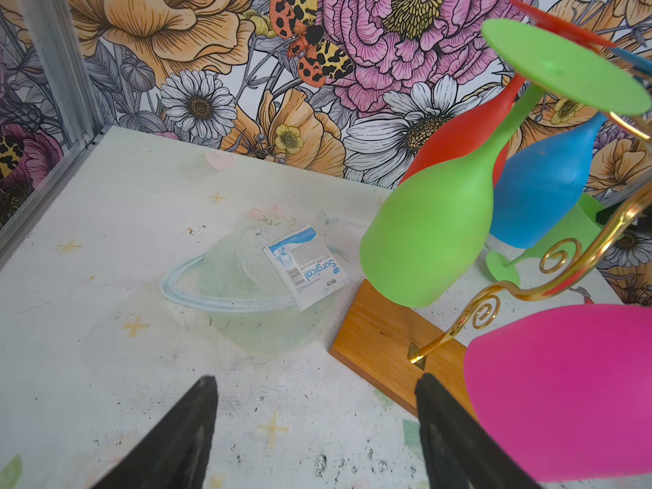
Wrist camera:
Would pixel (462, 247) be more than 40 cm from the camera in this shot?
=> No.
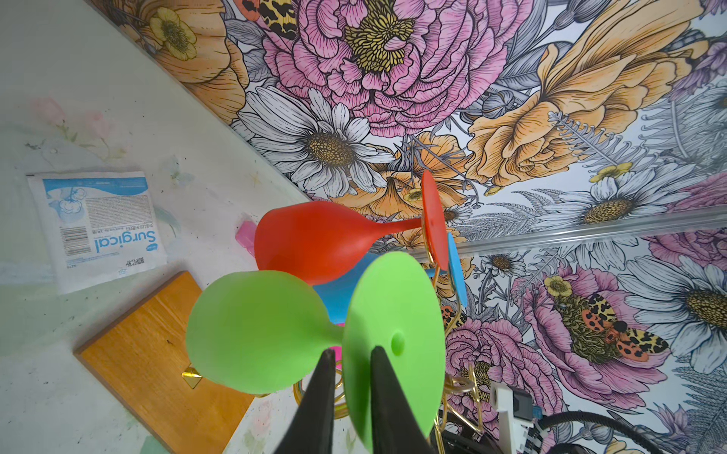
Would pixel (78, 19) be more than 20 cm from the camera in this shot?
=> Yes.
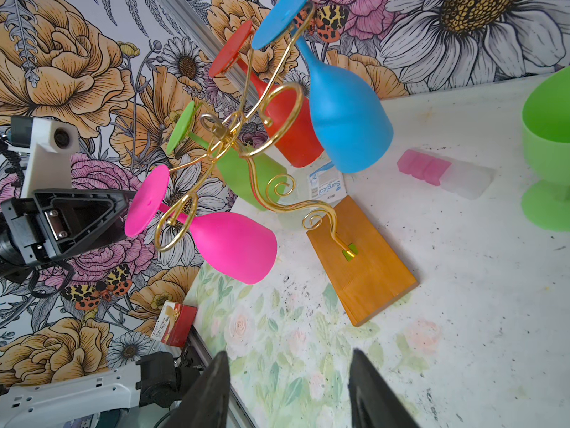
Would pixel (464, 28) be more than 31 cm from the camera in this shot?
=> Yes.
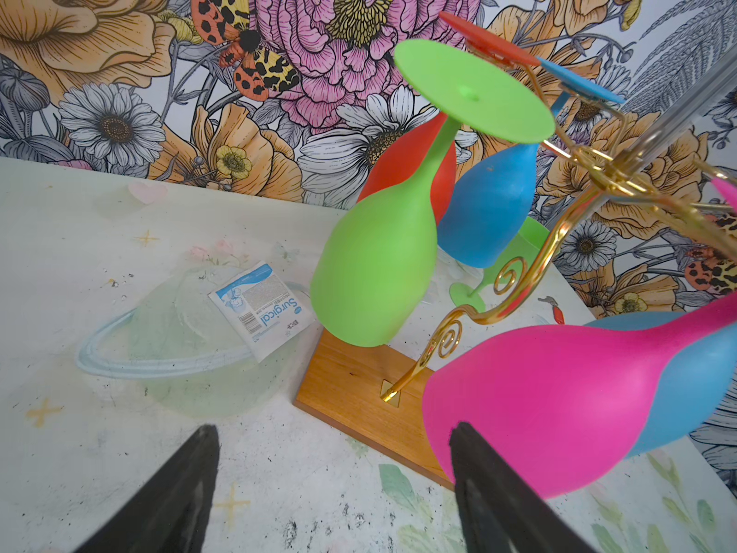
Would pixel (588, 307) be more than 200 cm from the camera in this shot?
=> No.
